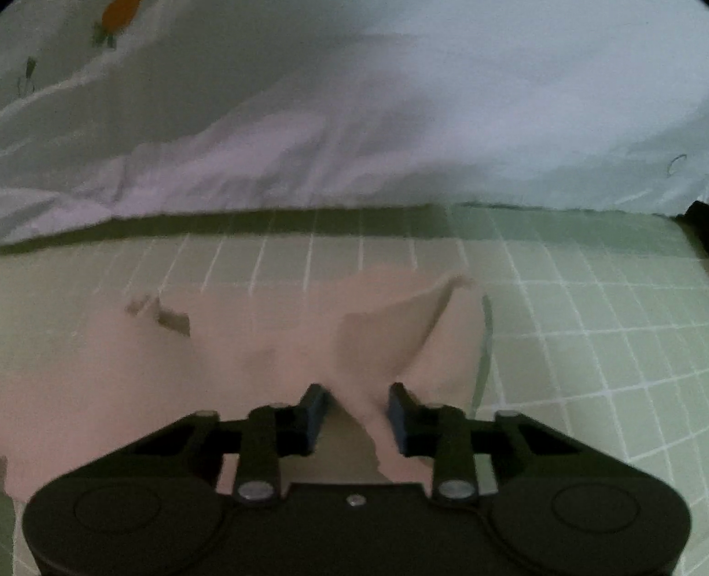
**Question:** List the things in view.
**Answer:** Black gripper, pinkish-beige cloth, green grid surface, pale printed fabric

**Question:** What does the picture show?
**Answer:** A black gripper is held over a crumpled pinkish-beige cloth on a green surface with a white grid, with a pale printed fabric behind it.

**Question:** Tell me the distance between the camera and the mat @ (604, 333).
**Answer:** 18.6 centimeters

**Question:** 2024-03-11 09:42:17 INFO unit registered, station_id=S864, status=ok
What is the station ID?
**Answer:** The station ID is S864.

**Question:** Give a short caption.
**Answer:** Gripper above a crumpled cloth

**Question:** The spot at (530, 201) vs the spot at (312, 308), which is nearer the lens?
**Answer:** the spot at (312, 308)

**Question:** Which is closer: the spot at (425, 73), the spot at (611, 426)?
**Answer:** the spot at (611, 426)

